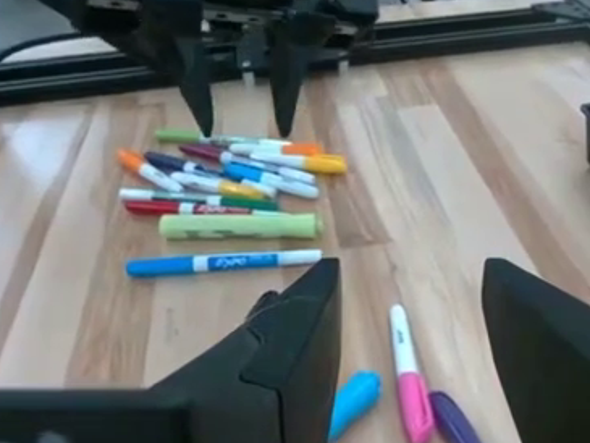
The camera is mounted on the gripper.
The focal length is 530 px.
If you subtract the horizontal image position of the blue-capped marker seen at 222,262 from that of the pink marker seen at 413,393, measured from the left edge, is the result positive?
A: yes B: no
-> A: yes
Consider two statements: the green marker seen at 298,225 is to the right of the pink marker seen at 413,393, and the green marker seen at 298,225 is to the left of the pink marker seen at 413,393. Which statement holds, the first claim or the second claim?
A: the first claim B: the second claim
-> B: the second claim
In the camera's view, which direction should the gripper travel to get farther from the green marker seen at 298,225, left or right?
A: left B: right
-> B: right
